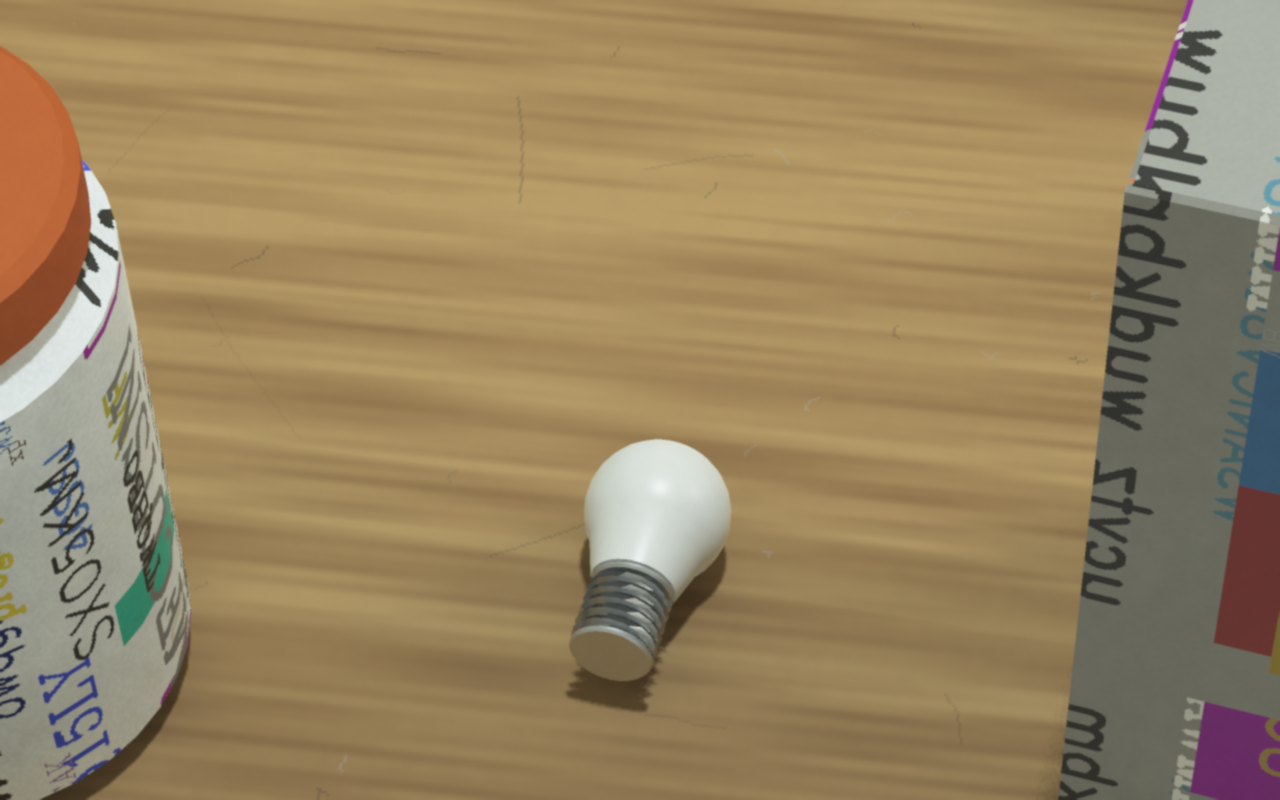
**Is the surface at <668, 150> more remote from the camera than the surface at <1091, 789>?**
yes

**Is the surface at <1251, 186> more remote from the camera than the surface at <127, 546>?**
no

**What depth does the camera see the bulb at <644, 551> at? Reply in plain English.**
By my estimate, the bulb at <644, 551> is 582 mm from the camera.

